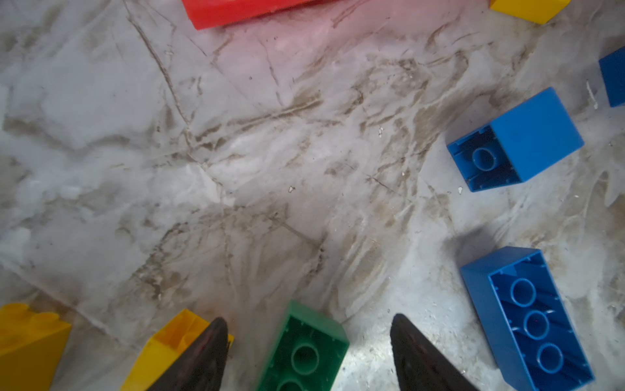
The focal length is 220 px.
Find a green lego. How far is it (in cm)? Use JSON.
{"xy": [309, 351], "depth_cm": 10.6}
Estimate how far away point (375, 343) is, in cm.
12.5
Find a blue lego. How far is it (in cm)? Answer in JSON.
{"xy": [515, 147], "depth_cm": 10.5}
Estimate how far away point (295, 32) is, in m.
0.14
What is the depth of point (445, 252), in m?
0.13
